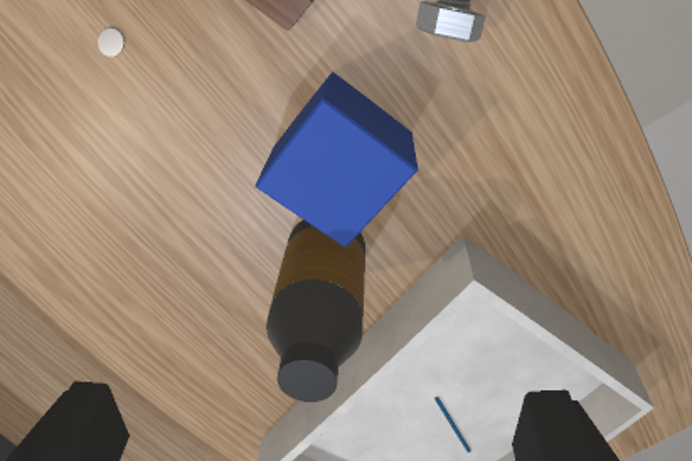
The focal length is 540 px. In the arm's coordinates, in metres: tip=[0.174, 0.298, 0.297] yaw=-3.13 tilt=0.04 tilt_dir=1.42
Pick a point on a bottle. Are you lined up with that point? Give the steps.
Bottle: pixel (317, 312)
Spot straight below the gripper: (359, 67)
Offset right in the image ≈ -0.019 m
Offset up in the image ≈ -0.102 m
Image right, in the arm's axes = (cos(yaw), sin(yaw)) = (cos(-3.13), sin(-3.13)) = (-1.000, -0.012)
Image up, in the arm's axes = (-sin(yaw), cos(yaw)) = (0.012, -1.000)
Move = offset right × image right + offset up × image up = -0.019 × (-1.000, -0.012) + (-0.102) × (0.012, -1.000) = (0.018, 0.102) m
New position = tip + move = (0.174, 0.298) + (0.018, 0.102) = (0.192, 0.400) m
Distance to move = √(0.018² + 0.102²) = 0.104 m
Lined up (within 0.02 m)? 0.104 ≥ 0.02, so no
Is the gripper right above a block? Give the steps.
Block: pixel (339, 162)
Spot straight below the gripper: (359, 67)
Offset right in the image ≈ -0.008 m
Offset up in the image ≈ -0.035 m
Image right, in the arm's axes = (cos(yaw), sin(yaw)) = (cos(-3.13), sin(-3.13)) = (-1.000, -0.012)
Image up, in the arm's axes = (-sin(yaw), cos(yaw)) = (0.012, -1.000)
Move = offset right × image right + offset up × image up = -0.008 × (-1.000, -0.012) + (-0.035) × (0.012, -1.000) = (0.008, 0.035) m
New position = tip + move = (0.174, 0.298) + (0.008, 0.035) = (0.182, 0.333) m
Distance to move = √(0.008² + 0.035²) = 0.036 m
Lined up (within 0.02 m)? 0.036 ≥ 0.02, so no
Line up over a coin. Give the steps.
Coin: pixel (111, 42)
Spot straight below the gripper: (359, 67)
Offset right in the image ≈ -0.150 m
Offset up in the image ≈ 0.026 m
Image right, in the arm's axes = (cos(yaw), sin(yaw)) = (cos(-3.13), sin(-3.13)) = (-1.000, -0.012)
Image up, in the arm's axes = (-sin(yaw), cos(yaw)) = (0.012, -1.000)
Move = offset right × image right + offset up × image up = -0.150 × (-1.000, -0.012) + 0.026 × (0.012, -1.000) = (0.150, -0.024) m
New position = tip + move = (0.174, 0.298) + (0.150, -0.024) = (0.324, 0.274) m
Distance to move = √(0.150² + (-0.024)²) = 0.152 m
Lined up already (within 0.02 m)? 0.152 ≥ 0.02, so no
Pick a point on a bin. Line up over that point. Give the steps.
Bin: pixel (475, 381)
Spot straight below the gripper: (359, 67)
Offset right in the image ≈ 0.093 m
Offset up in the image ≈ -0.247 m
Image right, in the arm's axes = (cos(yaw), sin(yaw)) = (cos(-3.13), sin(-3.13)) = (-1.000, -0.012)
Image up, in the arm's axes = (-sin(yaw), cos(yaw)) = (0.012, -1.000)
Move = offset right × image right + offset up × image up = 0.093 × (-1.000, -0.012) + (-0.247) × (0.012, -1.000) = (-0.096, 0.246) m
New position = tip + move = (0.174, 0.298) + (-0.096, 0.246) = (0.078, 0.544) m
Distance to move = √((-0.096)² + 0.246²) = 0.264 m
Lined up already (within 0.02 m)? 0.264 ≥ 0.02, so no
